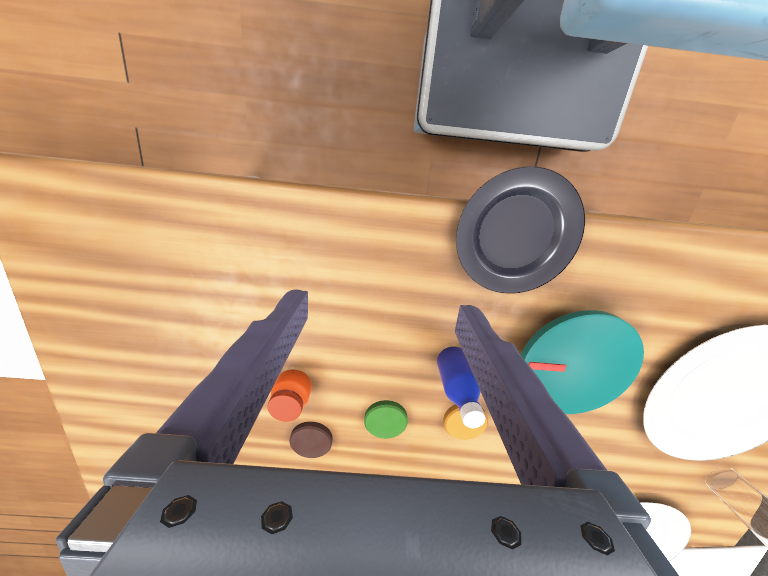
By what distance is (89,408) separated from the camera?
537mm

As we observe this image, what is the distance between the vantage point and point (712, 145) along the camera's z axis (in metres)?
1.063

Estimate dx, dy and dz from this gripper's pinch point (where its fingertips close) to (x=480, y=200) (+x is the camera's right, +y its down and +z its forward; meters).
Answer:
(0.124, -0.125, 0.228)

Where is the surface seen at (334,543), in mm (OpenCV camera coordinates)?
(-7, 38, 46)

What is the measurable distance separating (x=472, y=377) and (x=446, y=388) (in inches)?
1.54

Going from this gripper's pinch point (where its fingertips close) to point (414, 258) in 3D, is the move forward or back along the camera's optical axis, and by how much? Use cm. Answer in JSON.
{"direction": "forward", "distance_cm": 27.2}

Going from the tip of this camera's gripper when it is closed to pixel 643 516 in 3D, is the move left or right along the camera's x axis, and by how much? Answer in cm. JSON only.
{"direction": "right", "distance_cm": 5.4}

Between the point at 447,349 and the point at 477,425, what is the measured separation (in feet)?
0.416

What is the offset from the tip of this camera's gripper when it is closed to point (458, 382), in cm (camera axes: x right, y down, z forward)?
(10.2, 11.6, 25.1)

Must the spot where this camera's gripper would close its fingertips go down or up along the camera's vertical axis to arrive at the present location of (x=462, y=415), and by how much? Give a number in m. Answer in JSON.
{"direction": "down", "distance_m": 0.146}

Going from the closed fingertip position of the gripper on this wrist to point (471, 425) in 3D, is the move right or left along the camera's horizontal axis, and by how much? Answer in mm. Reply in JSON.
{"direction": "right", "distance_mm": 110}

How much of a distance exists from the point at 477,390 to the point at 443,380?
0.050m

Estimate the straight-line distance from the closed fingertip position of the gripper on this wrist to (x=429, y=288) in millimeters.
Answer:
297

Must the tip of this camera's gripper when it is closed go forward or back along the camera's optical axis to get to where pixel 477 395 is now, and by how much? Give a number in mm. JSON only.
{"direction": "forward", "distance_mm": 244}

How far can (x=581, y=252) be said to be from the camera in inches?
17.22

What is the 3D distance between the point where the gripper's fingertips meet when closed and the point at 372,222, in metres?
0.273

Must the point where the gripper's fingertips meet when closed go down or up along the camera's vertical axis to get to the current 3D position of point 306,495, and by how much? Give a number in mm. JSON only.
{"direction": "down", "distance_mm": 22}

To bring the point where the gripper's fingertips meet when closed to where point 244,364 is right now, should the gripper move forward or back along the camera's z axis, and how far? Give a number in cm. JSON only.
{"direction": "back", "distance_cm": 6.9}

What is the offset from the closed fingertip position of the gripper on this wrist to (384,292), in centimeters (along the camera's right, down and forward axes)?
(0.1, -0.6, 29.1)

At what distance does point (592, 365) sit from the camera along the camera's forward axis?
0.459 meters
